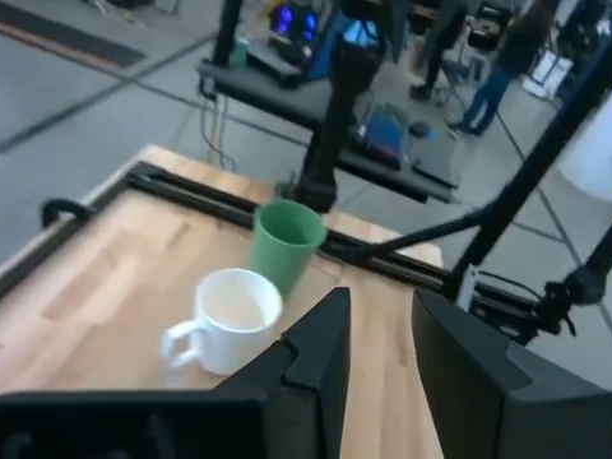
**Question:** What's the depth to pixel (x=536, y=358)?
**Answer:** ~0.064 meters.

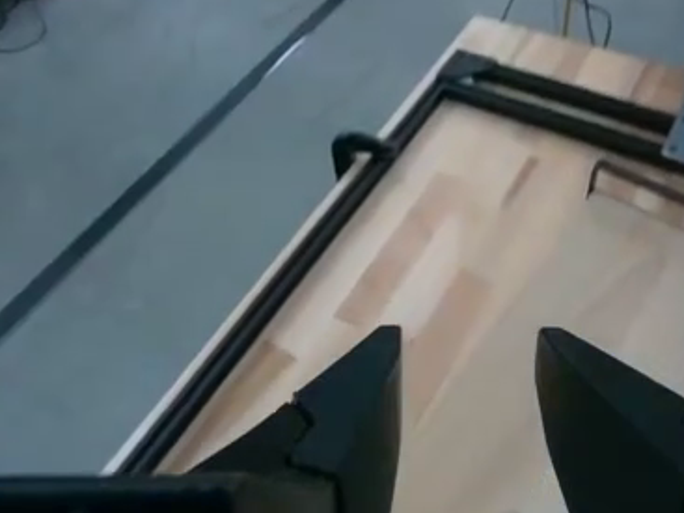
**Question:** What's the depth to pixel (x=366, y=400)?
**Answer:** ~0.075 meters.

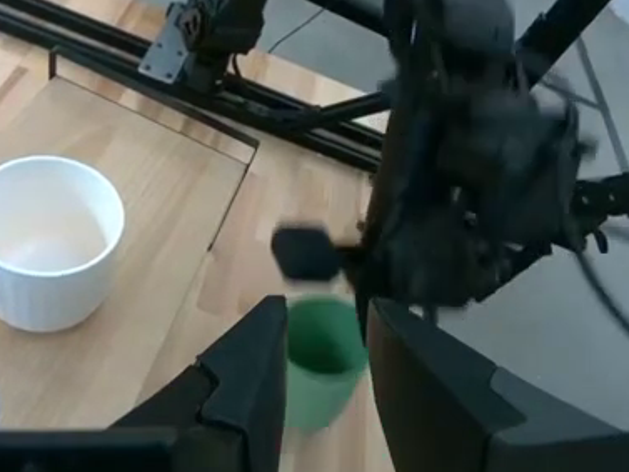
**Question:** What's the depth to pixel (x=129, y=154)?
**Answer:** ~0.687 meters.

